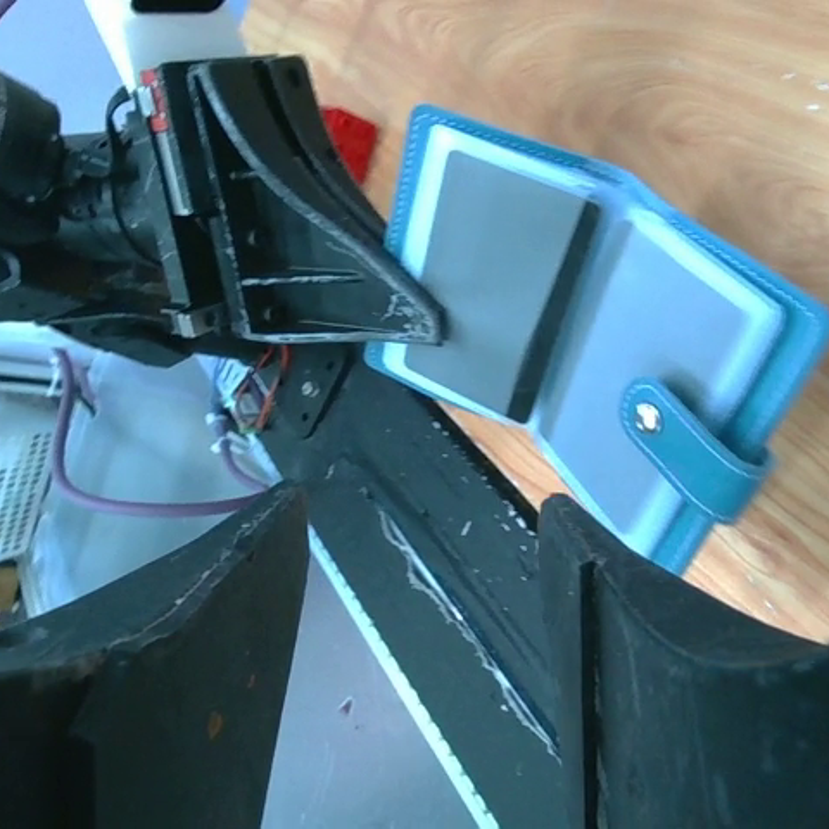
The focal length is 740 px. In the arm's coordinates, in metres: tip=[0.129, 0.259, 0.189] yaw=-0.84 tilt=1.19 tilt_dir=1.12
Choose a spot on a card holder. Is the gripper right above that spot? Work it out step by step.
Card holder: pixel (632, 344)
Spot straight below the gripper: (660, 507)
Offset right in the image ≈ -0.003 m
Offset up in the image ≈ 0.048 m
Image right, in the arm's axes = (cos(yaw), sin(yaw)) = (cos(-0.84), sin(-0.84)) = (0.667, -0.745)
Image up, in the arm's axes = (-sin(yaw), cos(yaw)) = (0.745, 0.667)
Move = offset right × image right + offset up × image up = -0.003 × (0.667, -0.745) + 0.048 × (0.745, 0.667) = (0.034, 0.034) m
New position = tip + move = (0.129, 0.259) + (0.034, 0.034) = (0.163, 0.293) m
Distance to move = √(0.034² + 0.034²) = 0.048 m
Lined up (within 0.02 m)? 0.048 ≥ 0.02, so no
